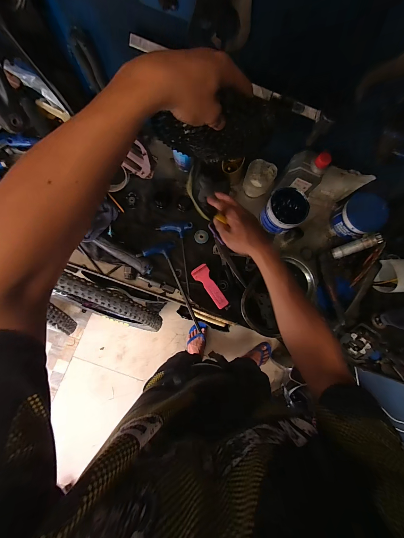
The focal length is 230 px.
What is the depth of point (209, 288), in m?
0.58
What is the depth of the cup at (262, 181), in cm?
62.4
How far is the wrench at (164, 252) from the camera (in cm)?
58.9
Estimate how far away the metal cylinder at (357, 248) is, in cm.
59.5
